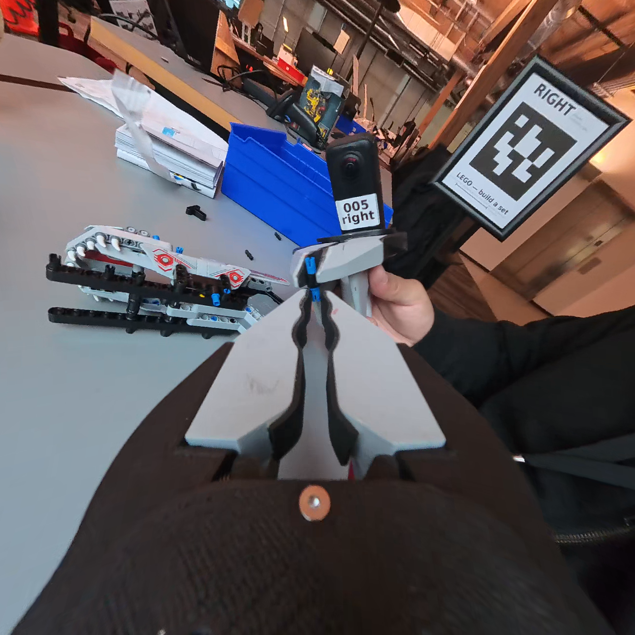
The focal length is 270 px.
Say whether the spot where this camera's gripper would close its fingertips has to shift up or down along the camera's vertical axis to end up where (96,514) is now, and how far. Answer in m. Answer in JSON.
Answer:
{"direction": "down", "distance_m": 0.053}

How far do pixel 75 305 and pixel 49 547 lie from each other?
149 mm

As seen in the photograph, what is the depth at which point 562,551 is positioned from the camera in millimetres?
208

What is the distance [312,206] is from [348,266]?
0.985ft

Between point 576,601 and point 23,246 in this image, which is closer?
point 576,601

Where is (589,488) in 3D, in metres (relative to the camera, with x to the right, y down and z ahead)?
(0.229, 0.145, 0.225)

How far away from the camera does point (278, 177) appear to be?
0.401 metres

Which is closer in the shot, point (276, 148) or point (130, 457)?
point (130, 457)

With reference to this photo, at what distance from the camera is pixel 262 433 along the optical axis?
66 mm

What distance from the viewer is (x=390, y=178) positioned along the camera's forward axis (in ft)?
4.589

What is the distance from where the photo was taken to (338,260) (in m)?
0.144

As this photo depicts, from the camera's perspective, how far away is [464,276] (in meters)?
4.276

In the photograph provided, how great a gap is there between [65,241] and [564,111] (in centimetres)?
92.3

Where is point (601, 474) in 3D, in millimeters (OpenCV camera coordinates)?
(233, 129, 219)

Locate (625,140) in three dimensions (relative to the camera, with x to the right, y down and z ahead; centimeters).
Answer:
(441.9, -254.5, 382.1)

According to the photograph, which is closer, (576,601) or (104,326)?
(576,601)

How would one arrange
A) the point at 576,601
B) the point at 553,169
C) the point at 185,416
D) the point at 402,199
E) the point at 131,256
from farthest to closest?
the point at 402,199, the point at 553,169, the point at 131,256, the point at 185,416, the point at 576,601

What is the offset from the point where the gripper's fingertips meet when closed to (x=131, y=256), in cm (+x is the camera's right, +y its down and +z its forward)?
(-13.2, -2.9, 3.8)

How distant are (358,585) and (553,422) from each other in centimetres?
33.8

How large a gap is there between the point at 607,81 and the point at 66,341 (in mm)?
5880

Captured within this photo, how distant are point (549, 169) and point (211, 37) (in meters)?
0.958

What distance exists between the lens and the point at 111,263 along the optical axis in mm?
206

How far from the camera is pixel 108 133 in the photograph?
394mm

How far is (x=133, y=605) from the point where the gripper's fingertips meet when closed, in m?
0.130

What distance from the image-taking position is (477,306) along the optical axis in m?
3.492

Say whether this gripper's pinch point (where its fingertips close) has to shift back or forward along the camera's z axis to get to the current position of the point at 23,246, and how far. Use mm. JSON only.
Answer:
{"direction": "forward", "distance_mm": 56}

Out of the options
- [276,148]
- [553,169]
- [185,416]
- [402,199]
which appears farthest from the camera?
[402,199]
